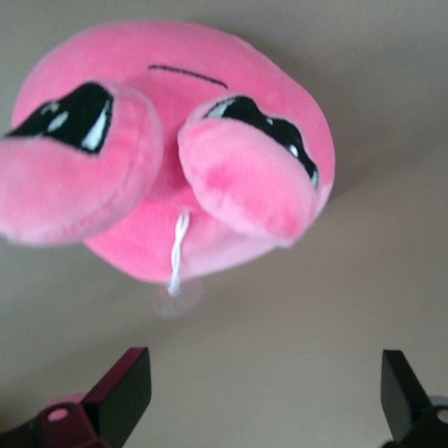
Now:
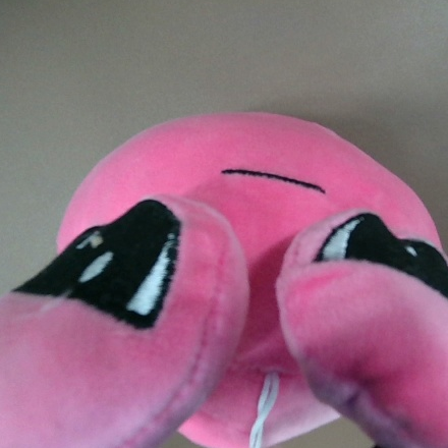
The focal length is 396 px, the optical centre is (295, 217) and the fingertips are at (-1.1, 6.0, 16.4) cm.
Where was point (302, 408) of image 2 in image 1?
[209, 242]
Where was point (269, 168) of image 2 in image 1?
[185, 66]
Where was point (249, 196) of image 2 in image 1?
[168, 86]
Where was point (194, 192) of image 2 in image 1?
[126, 81]
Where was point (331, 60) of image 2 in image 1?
out of view
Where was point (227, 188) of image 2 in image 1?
[152, 80]
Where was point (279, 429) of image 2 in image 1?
[194, 257]
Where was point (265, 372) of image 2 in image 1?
[179, 210]
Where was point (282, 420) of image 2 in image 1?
[195, 250]
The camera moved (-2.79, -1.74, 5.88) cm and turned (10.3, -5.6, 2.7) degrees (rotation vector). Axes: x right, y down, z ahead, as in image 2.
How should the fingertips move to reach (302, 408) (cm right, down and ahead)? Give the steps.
In image 1: (209, 242)
Lens distortion: small
Without the rotation = (209, 242) rotated by (-10.3, 5.6, -2.7) degrees = (250, 317)
Disparity in y = 317 − 408 = -91 px
Pixels from centre = 317 − 217 = 100 px
Depth = (focal length × move down − pixels from centre × move ahead) ÷ disparity = (396 × (-1.74) − 100 × 5.88) ÷ (-91) = (-689.04 − 588) ÷ (-91) = -1277.04 ÷ (-91) = 14.0 cm
Right of the camera = (x − centre x) × depth ÷ focal length = (302 − 295) × 14.0 ÷ 396 = 0.2 cm
Down from the camera = (y − centre y) × depth ÷ focal length = (408 − 217) × 14.0 ÷ 396 = 6.8 cm
From the fingertips = (right, down, depth) − fingertips = (0.2, 6.8, 14.0) − (-1.1, 6.0, 16.4) = (1.3, 0.8, -2.4) cm
Would closing now pinch that exact spot? yes
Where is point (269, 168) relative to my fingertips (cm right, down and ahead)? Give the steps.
In image 1: (185, 66)
Lens distortion: small
Without the rotation = (185, 66) rotated by (-10.3, 5.6, -2.7) degrees = (225, 149)
Disparity in x = 225 − 269 = -44 px
Pixels from centre = 225 − 295 = -70 px
Depth = (focal length × move right − pixels from centre × move ahead) ÷ disparity = (396 × (-2.79) − (-70) × 5.88) ÷ (-44) = (-1104.84 − (-411.6)) ÷ (-44) = -693.24 ÷ (-44) = 15.8 cm
Right of the camera = (x − centre x) × depth ÷ focal length = (269 − 295) × 15.8 ÷ 396 = -1.0 cm
Down from the camera = (y − centre y) × depth ÷ focal length = (168 − 217) × 15.8 ÷ 396 = -2.0 cm
From the fingertips = (right, down, depth) − fingertips = (-1.0, -2.0, 15.8) − (-1.1, 6.0, 16.4) = (0.1, -8.0, -0.6) cm
Would closing now pinch that exact spot? no
